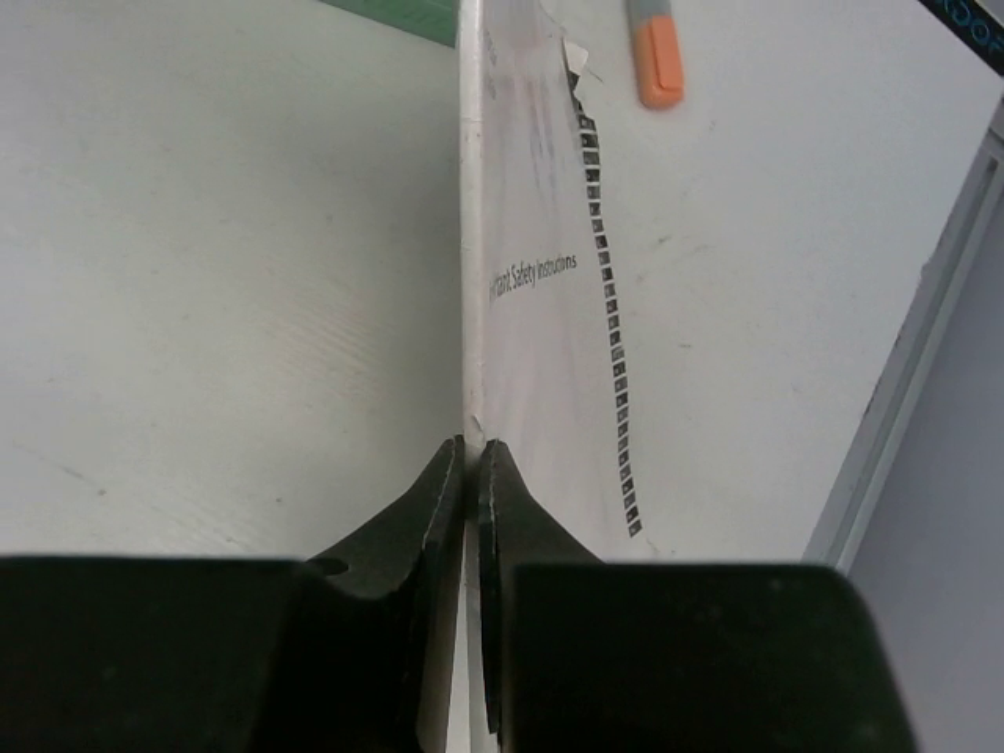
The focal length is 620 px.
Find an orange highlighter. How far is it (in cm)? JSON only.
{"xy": [656, 47], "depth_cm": 32.9}
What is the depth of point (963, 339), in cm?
41.4
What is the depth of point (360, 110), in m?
0.302
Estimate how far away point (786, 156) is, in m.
0.367
